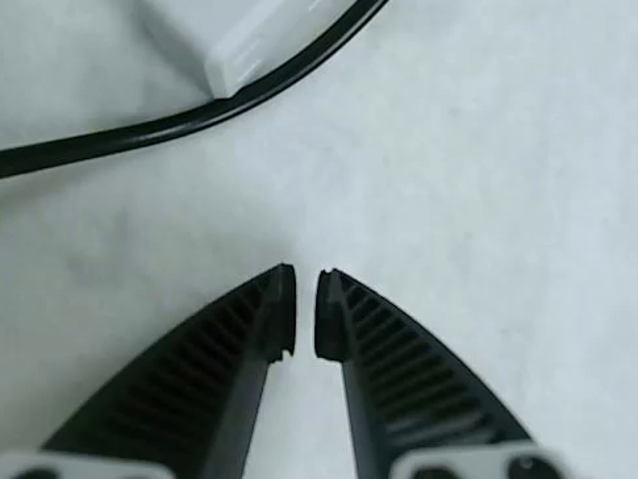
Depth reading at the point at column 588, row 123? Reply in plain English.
Looks like 6.9 inches.
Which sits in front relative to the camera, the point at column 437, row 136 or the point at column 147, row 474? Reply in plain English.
The point at column 147, row 474 is the nearer one.
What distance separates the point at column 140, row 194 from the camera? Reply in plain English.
About 6.0 inches.
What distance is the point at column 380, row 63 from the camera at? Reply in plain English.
6.5 inches from the camera.
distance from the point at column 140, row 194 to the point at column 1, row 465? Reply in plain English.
Around 3.4 inches, point to point.
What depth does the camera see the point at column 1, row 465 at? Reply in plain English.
Maybe 3.0 inches.
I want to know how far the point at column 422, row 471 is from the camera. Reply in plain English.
3.1 inches, roughly.
